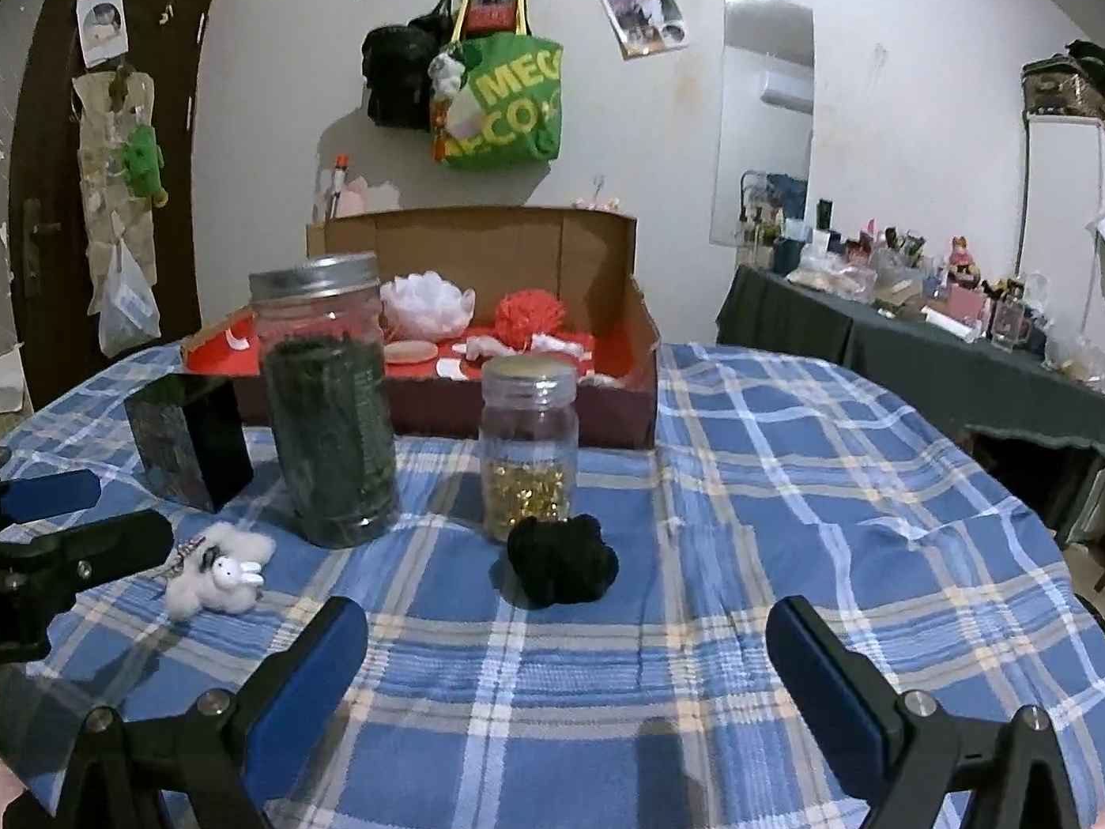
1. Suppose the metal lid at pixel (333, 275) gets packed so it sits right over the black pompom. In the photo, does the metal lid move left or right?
Right
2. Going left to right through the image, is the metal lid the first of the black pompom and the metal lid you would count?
Yes
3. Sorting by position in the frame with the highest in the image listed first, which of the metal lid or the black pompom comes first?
The metal lid
